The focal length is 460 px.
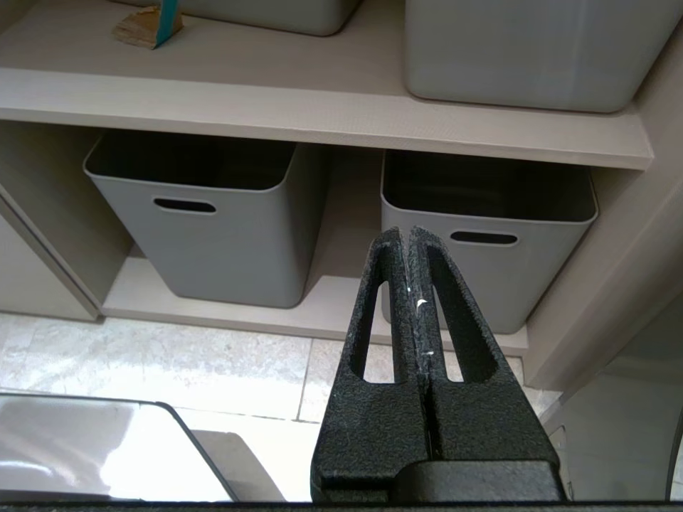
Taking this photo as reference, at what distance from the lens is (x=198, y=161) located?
2.825 ft

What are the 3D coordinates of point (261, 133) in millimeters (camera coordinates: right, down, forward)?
(-80, -123, 464)

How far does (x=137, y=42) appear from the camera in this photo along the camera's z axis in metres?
0.545

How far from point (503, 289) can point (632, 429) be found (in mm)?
261

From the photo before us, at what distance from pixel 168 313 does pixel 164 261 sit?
126mm

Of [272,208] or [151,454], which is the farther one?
[272,208]

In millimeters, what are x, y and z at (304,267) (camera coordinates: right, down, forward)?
(-60, 20, 767)

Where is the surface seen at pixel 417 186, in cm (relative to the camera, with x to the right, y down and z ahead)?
(15.3, -14.0, 91.2)

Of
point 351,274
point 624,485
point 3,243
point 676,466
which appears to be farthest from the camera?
point 351,274

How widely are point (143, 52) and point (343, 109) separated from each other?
0.254 m

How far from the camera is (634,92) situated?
423 millimetres

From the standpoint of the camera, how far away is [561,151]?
0.425 metres

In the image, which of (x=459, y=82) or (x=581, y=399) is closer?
(x=459, y=82)

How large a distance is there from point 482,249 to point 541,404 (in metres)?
0.331

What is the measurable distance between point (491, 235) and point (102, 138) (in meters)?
0.519

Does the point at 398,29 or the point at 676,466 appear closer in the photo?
the point at 676,466

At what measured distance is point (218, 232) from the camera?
2.067ft

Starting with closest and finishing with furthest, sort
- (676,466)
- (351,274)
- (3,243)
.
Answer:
(676,466) < (3,243) < (351,274)

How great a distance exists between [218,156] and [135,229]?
0.312 metres

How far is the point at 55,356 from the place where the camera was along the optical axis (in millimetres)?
805

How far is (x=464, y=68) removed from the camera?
0.425 meters

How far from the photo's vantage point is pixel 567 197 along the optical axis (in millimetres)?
591

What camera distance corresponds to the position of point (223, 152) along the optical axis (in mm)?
933
